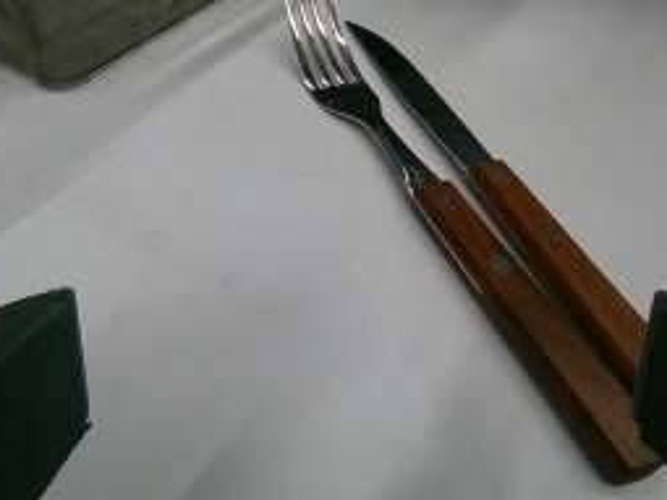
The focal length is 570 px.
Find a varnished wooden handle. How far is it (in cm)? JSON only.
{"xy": [592, 401], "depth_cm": 13.1}
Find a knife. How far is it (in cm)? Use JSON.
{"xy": [615, 325], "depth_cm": 14.6}
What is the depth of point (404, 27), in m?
0.256
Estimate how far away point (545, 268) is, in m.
0.161
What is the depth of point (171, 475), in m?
0.123
